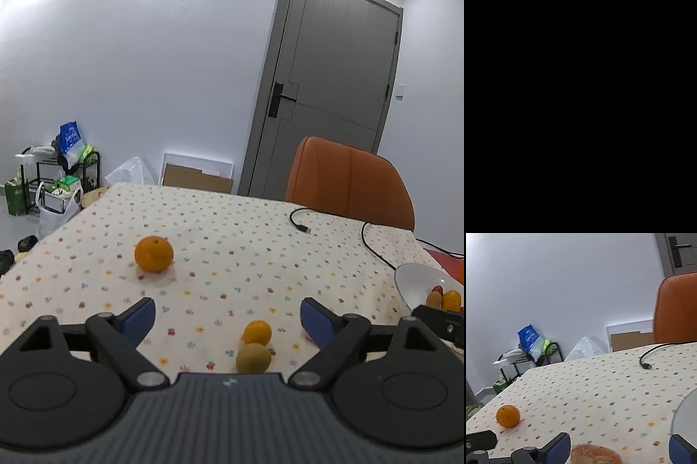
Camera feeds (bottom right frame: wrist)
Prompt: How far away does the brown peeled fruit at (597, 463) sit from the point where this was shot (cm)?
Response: I'd say 21.4 cm.

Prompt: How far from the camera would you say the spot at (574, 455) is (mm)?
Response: That's 240 mm.

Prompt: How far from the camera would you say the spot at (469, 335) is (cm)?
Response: Depth: 251.6 cm.

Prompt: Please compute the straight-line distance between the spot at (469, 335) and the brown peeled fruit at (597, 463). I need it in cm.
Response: Around 268.6 cm, point to point.

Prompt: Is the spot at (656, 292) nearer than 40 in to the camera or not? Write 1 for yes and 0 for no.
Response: 0

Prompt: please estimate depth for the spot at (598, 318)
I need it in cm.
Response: Roughly 183.7 cm from the viewpoint.

